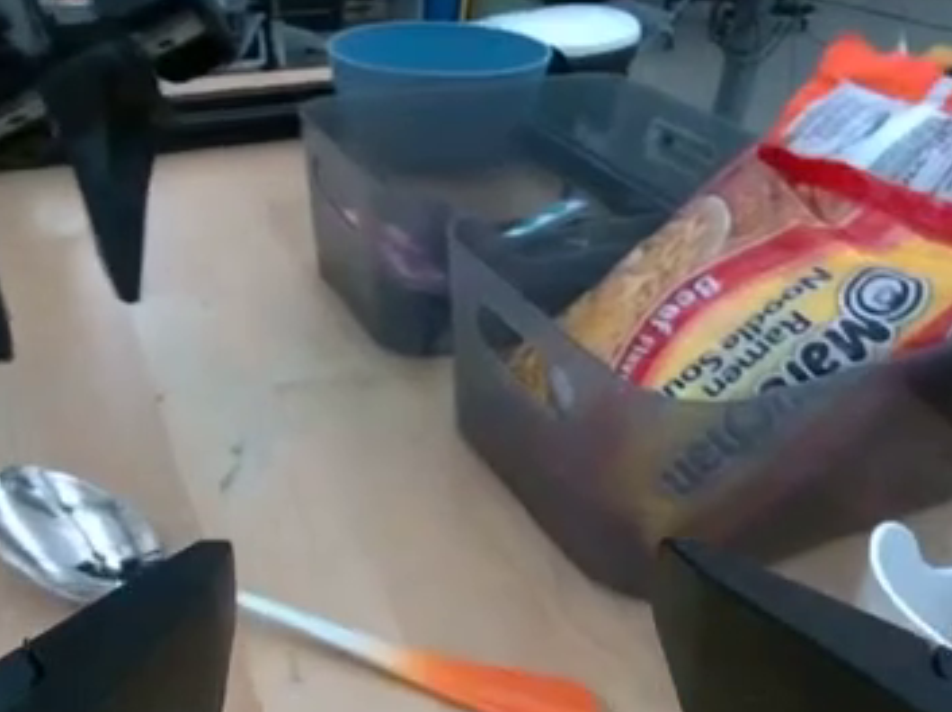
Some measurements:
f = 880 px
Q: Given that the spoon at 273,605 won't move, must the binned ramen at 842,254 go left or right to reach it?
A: left
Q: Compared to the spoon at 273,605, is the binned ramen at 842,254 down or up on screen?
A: up
